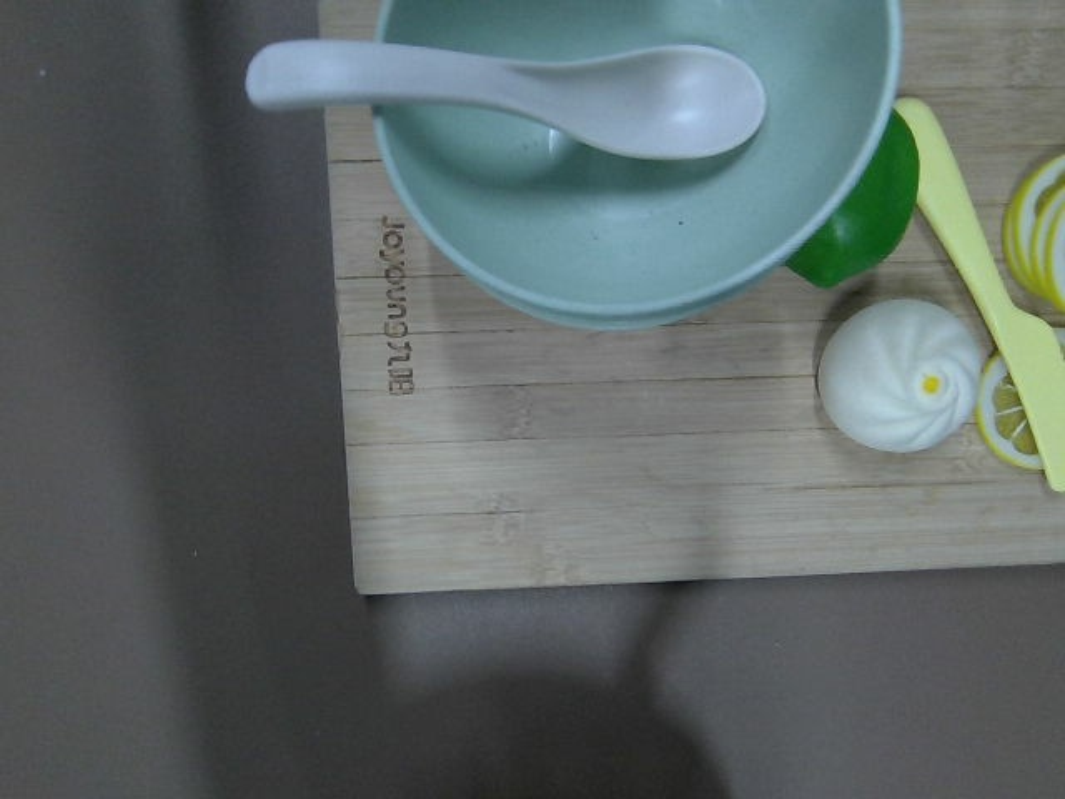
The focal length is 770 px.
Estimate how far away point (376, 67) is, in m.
0.199
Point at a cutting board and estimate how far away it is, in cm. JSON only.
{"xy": [526, 450], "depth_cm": 31.6}
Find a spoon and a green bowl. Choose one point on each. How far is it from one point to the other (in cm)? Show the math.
Spoon: pixel (683, 100), depth ≈ 23.8 cm
Green bowl: pixel (586, 237), depth ≈ 24.7 cm
Gap in the image plane ≈ 5.0 cm
Depth gap = 24.7 − 23.8 = 0.9 cm
Total distance = √(gap in the image plane² + depth gap²) = √(5.0² + 0.9²) = 5.1 cm
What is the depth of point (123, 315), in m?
0.315
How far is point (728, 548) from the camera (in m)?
0.325
